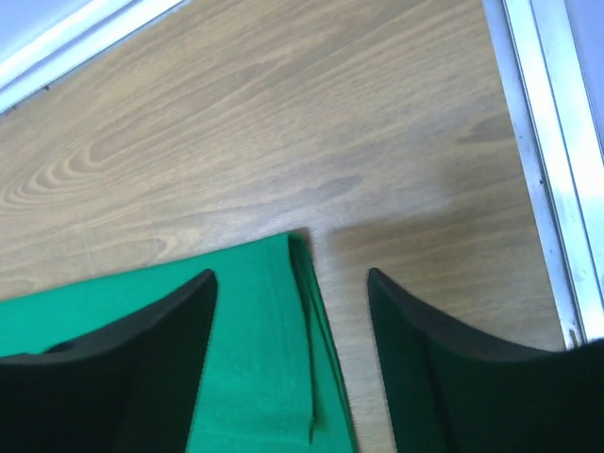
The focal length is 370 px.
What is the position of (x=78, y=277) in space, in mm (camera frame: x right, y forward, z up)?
(-173, 284, -37)

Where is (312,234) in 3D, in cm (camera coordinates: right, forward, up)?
(0.5, 20.3, -0.3)

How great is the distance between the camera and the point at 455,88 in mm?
168

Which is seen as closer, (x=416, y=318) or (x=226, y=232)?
(x=416, y=318)

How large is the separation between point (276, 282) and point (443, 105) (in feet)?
0.412

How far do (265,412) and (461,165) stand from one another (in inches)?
6.90

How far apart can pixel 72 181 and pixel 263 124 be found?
16.8cm

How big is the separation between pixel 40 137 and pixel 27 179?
0.038m

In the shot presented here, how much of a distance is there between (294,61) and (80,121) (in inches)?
6.80

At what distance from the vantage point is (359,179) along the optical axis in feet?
0.622

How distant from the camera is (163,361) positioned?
9.6cm

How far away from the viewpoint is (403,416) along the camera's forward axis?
0.099 meters

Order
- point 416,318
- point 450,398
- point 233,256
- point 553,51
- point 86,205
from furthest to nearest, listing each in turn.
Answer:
point 86,205
point 233,256
point 553,51
point 416,318
point 450,398

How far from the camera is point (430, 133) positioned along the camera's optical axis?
17.4cm

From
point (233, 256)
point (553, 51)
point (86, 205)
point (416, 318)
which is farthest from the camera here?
point (86, 205)

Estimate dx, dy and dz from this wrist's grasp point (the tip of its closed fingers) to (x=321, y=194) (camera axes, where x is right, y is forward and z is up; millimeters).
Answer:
(14, 50, 37)

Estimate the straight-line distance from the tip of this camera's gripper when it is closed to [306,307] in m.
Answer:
0.063

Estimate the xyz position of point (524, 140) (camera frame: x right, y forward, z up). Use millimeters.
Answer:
(95, 159, 38)

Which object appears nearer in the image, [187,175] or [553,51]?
[553,51]

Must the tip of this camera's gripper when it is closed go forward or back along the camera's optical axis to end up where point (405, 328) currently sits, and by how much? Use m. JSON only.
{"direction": "back", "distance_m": 0.054}

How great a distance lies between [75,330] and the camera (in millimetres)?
289

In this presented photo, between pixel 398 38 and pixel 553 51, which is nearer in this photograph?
pixel 553 51

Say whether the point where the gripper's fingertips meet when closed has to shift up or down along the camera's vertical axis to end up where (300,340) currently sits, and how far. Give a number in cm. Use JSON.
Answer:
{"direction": "down", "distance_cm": 4.3}

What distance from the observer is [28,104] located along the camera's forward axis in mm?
290

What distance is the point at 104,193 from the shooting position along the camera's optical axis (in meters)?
0.265

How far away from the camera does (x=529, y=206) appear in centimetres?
16.0

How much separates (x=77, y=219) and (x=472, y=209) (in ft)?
0.886
